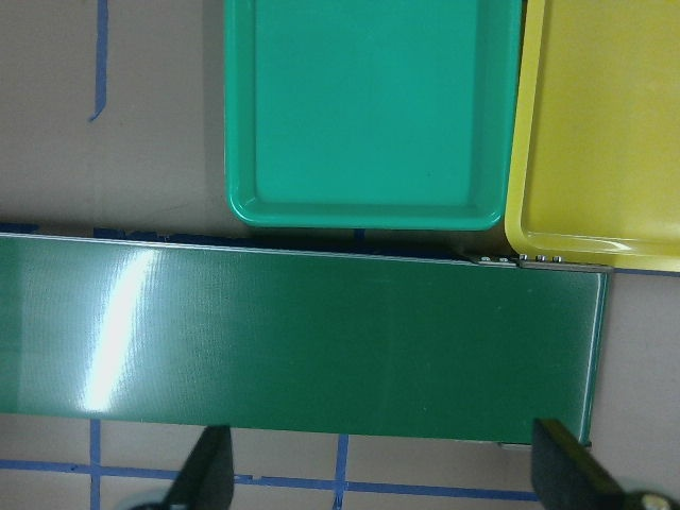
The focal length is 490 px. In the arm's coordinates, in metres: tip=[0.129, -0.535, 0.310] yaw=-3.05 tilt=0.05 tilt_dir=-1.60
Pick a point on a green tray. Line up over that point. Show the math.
Green tray: pixel (372, 108)
Going straight down, the gripper lands at: (356, 308)
Gap right in the image ≈ 0.020 m
Gap up in the image ≈ 0.174 m
Image right, in the arm's axes = (cos(yaw), sin(yaw)) = (cos(-3.05), sin(-3.05)) = (-0.996, -0.091)
Image up, in the arm's axes = (-sin(yaw), cos(yaw)) = (0.091, -0.996)
Move = gap right × image right + gap up × image up = 0.020 × (-0.996, -0.091) + 0.174 × (0.091, -0.996) = (-0.004, -0.175) m
Target = tip + move = (0.129, -0.535) + (-0.004, -0.175) = (0.125, -0.710) m
Length of the move = √((-0.004)² + (-0.175)²) = 0.175 m
Lined up before the move (within 0.02 m)? 0.175 ≥ 0.02, so no
